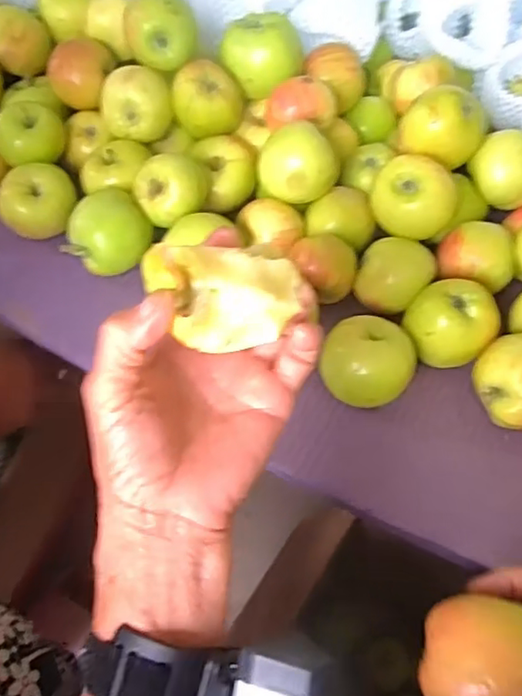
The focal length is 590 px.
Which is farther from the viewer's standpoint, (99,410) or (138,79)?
(138,79)

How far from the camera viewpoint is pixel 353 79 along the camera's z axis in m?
0.55

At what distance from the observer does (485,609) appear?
305 millimetres

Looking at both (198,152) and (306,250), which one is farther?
(198,152)

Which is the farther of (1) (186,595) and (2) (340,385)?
(2) (340,385)

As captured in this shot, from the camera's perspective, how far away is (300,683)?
227mm

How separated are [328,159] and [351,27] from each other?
0.19 m

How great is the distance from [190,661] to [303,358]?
0.461ft

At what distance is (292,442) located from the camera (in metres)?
0.43

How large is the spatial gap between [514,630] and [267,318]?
19.8 cm

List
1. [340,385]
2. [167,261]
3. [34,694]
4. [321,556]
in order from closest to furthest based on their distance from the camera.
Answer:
[167,261] < [34,694] < [340,385] < [321,556]

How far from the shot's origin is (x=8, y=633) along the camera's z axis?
0.34 metres

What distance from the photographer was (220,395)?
28.1 centimetres

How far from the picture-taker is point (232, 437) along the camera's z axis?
26.7 cm

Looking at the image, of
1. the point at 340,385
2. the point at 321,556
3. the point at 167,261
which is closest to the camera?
the point at 167,261

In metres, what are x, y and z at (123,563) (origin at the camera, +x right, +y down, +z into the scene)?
(-0.058, 0.091, 0.246)

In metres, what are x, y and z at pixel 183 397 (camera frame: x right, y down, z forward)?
(-0.037, 0.023, 0.273)

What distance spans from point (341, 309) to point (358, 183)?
11.2cm

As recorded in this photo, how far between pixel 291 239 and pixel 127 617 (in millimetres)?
331

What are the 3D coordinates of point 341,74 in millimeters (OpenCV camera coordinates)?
(71, -246, 541)

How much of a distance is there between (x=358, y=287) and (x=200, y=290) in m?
0.27

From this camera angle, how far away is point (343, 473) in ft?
1.42

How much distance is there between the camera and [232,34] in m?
0.52
